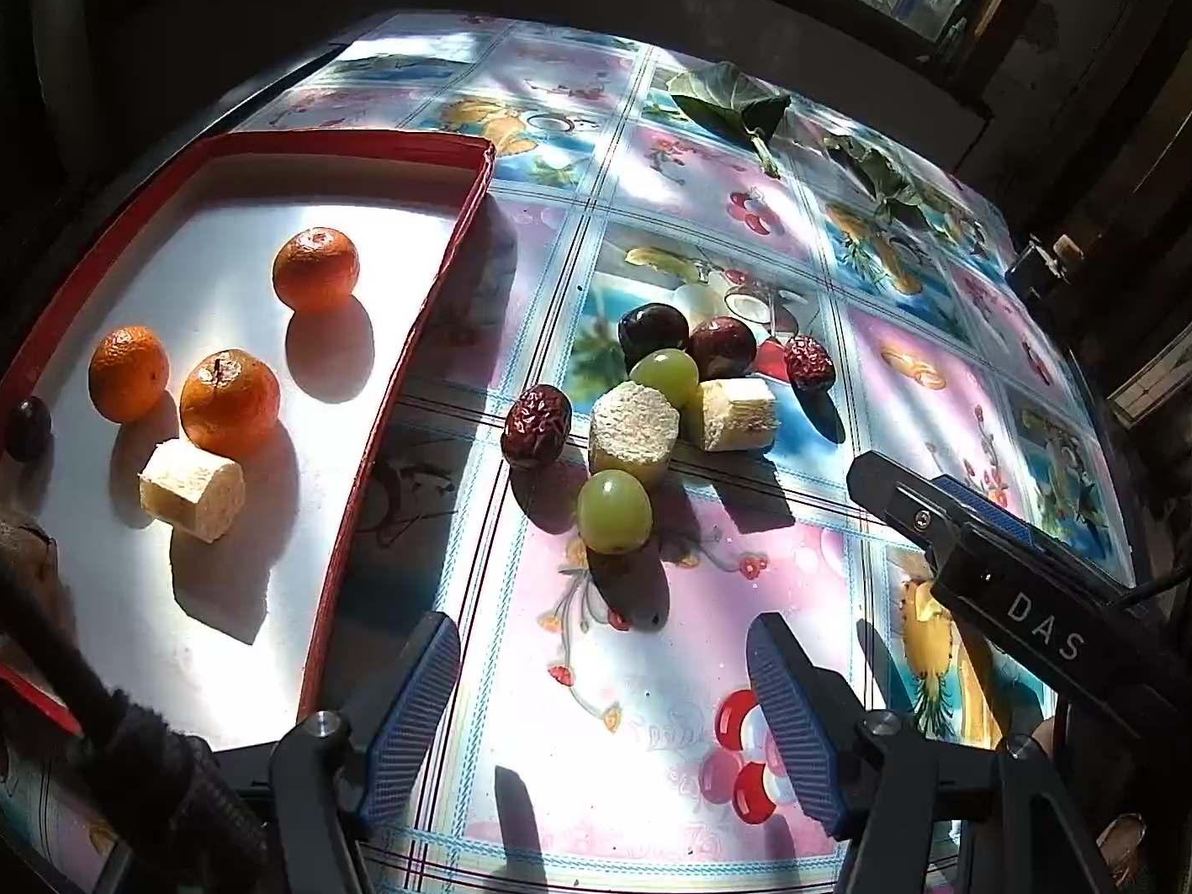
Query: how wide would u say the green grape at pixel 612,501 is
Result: 2.2 cm.
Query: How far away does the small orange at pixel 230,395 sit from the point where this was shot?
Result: 12.4 cm.
